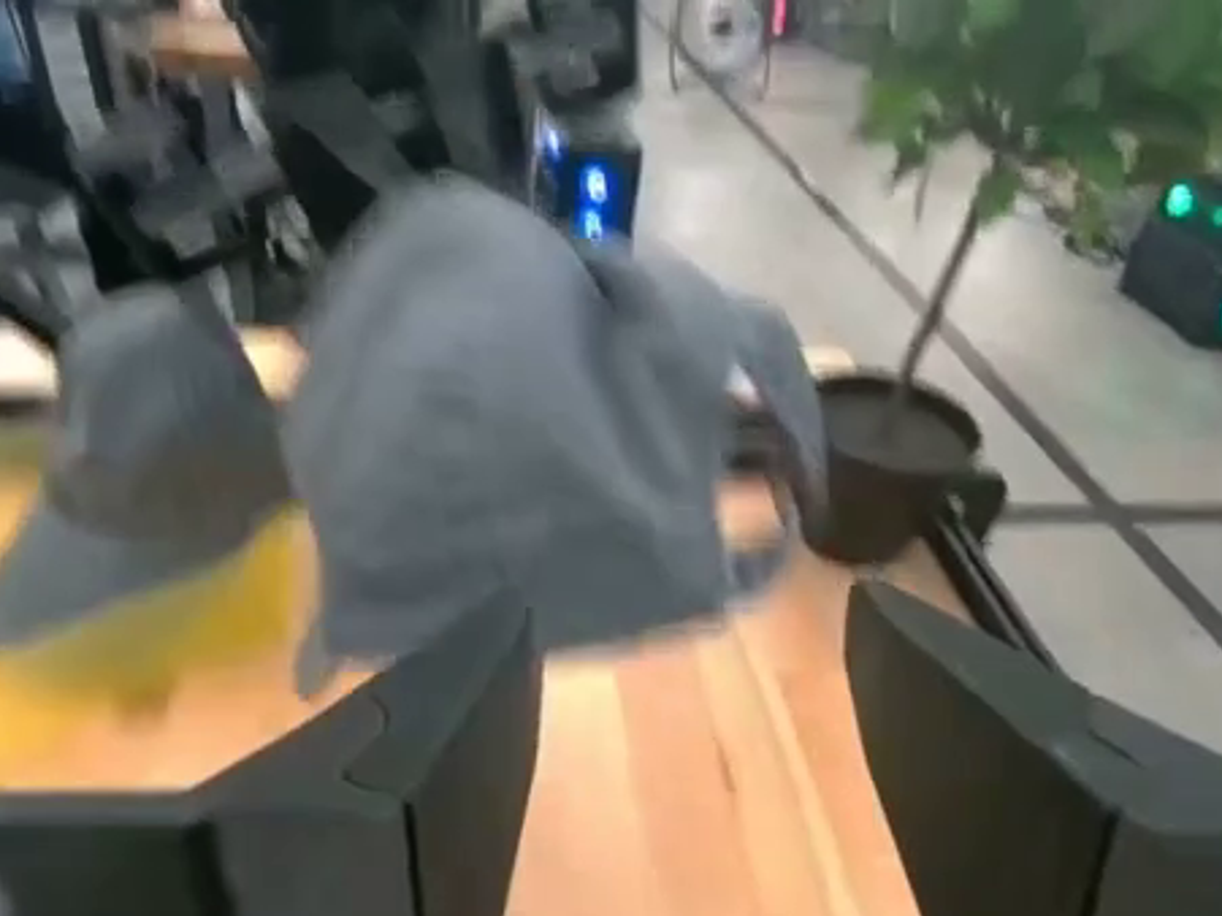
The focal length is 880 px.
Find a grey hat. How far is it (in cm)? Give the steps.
Pixel: (163, 489)
Endpoints: (51, 458), (259, 528)
Size in pixels = √((259 - 51)² + (528 - 458)²) = 219 px
True size ≈ 10.8 cm
Depth = focal length · true size / size in pixels = 880 · 10.8 / 219 = 43.4 cm
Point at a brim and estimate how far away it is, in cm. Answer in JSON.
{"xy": [74, 570], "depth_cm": 43.6}
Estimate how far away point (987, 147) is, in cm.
40.3
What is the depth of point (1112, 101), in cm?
35.7
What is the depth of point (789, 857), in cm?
42.5
